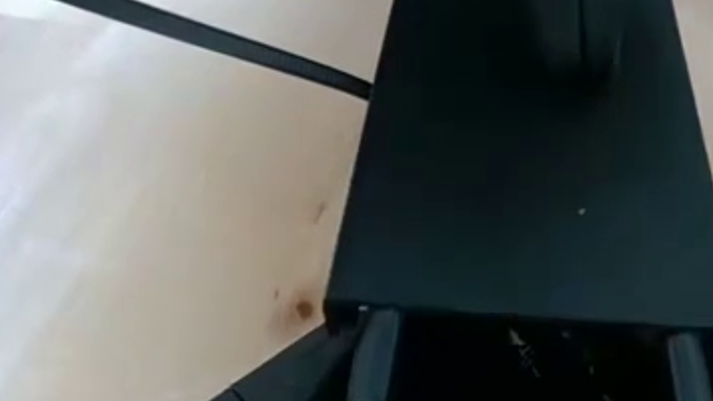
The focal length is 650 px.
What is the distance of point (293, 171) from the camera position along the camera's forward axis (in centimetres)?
15.6

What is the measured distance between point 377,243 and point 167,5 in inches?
5.70

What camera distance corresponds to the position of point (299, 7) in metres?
0.202

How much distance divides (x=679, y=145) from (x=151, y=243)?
0.108 metres

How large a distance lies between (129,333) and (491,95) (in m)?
0.082

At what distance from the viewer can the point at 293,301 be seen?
132mm

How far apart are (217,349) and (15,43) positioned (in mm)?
122

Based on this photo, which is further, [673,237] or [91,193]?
[91,193]

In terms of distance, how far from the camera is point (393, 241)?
0.305ft

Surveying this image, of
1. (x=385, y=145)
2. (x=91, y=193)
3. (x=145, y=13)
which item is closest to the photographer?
(x=385, y=145)

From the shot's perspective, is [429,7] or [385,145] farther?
[429,7]

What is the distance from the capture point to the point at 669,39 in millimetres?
117

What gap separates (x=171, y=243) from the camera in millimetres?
145

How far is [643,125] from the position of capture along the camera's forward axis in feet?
0.335

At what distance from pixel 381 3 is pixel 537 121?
0.107 m

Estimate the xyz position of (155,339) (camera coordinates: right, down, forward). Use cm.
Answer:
(-3.8, 2.7, 13.0)

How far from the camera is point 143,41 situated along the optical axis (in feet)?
0.644

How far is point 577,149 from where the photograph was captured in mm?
101

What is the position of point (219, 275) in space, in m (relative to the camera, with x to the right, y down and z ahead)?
(-0.027, 0.015, 0.138)

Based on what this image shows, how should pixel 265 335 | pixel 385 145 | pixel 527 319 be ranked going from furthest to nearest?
pixel 265 335 > pixel 385 145 > pixel 527 319

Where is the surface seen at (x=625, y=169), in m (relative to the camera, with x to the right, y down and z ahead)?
(0.042, -0.005, 0.096)

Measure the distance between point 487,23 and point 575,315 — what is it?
65 mm

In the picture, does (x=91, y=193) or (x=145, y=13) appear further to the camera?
(x=145, y=13)
